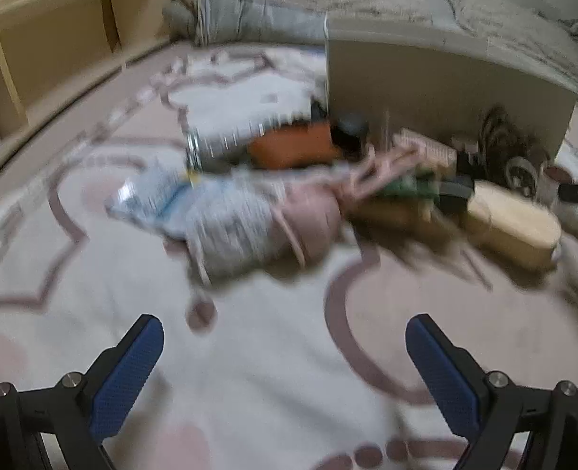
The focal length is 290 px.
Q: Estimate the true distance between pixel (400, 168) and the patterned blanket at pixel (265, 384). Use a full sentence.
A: Pixel (400, 168) and the patterned blanket at pixel (265, 384) sit about 5.8 inches from each other.
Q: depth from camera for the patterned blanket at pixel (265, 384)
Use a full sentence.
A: By my estimate, the patterned blanket at pixel (265, 384) is 4.8 inches from the camera.
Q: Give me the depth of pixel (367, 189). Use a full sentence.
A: The depth at pixel (367, 189) is 6.7 inches.
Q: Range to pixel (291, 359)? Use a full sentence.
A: Measured from the camera, pixel (291, 359) is 5.2 inches away.
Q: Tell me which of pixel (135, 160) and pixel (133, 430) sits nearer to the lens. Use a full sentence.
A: Of pixel (135, 160) and pixel (133, 430), the lower depth value goes to pixel (133, 430).
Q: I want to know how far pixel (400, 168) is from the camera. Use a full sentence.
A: Pixel (400, 168) appears at a camera distance of 6.8 inches.
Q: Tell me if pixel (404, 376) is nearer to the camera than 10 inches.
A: Yes
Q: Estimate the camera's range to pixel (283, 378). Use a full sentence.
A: The distance from the camera to pixel (283, 378) comes out to 4.9 inches.
